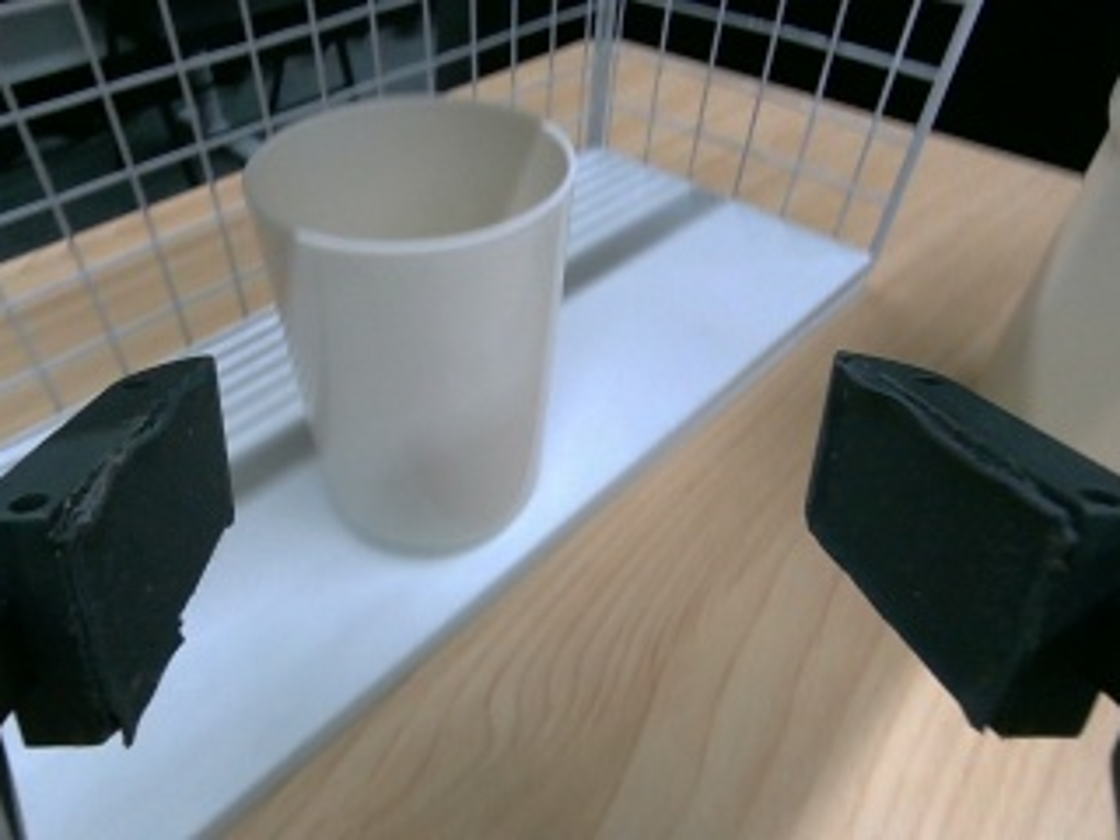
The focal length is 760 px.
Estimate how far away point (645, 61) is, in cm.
52.8
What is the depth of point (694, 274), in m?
0.316
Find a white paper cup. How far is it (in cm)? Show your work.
Position in the image: (411, 190)
Edge pixels: (371, 538), (415, 99)
Size in the image = √((415 − 371)² + (538 − 99)²) = 441 px
Real size ≈ 11.7 cm
Depth = focal length × real size / size in the image = 760 × 11.7 / 441 = 20.2 cm
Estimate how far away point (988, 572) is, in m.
0.071
